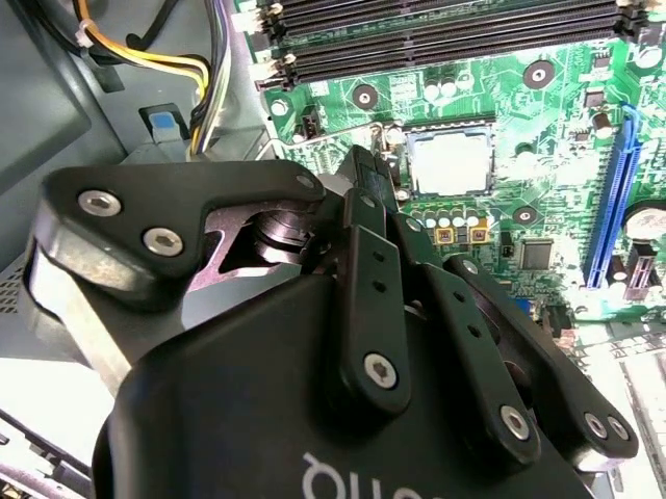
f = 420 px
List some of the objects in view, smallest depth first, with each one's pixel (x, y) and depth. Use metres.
- black RAM slot: [447, 32], 0.166 m
- black RAM slot: [452, 41], 0.167 m
- yellow and black cable: [194, 68], 0.170 m
- black RAM slot: [303, 26], 0.175 m
- blue expansion slot: [622, 168], 0.184 m
- green motherboard: [545, 165], 0.200 m

